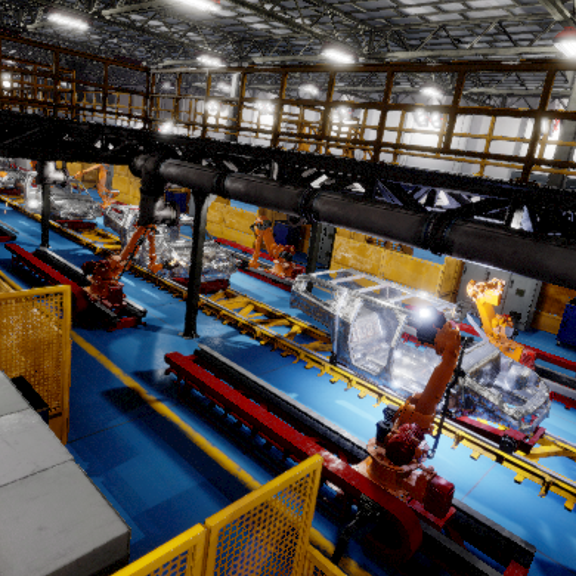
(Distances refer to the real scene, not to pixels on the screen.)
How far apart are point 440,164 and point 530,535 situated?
1161 inches

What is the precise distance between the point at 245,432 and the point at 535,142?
5498 millimetres

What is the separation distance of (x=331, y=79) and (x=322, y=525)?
605cm

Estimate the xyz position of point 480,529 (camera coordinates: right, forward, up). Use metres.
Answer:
(2.23, 5.76, -2.79)

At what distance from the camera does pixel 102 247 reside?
1539 cm

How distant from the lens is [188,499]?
5.83 metres

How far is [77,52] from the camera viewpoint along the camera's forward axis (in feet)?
29.0

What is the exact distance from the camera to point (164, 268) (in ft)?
39.0

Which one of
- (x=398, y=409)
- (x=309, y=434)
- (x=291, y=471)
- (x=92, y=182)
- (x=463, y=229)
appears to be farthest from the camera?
(x=92, y=182)

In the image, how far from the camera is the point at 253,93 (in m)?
43.1

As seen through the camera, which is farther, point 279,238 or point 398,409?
point 279,238

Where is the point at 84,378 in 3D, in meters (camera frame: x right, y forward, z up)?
(-3.47, 8.05, -1.53)

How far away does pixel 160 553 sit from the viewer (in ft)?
7.82

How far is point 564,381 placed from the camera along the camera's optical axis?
10.2 m

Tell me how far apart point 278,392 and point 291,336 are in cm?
298

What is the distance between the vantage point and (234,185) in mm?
7861

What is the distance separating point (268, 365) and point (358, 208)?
437 centimetres

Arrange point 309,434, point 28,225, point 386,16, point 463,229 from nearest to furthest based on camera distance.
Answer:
point 463,229, point 309,434, point 386,16, point 28,225

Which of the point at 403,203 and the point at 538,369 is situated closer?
the point at 403,203

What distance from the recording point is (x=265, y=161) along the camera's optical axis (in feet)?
26.5

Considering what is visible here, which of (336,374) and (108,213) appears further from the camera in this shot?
(108,213)

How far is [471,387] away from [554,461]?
192cm

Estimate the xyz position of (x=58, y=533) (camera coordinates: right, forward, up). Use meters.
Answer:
(-1.17, 2.45, -1.25)
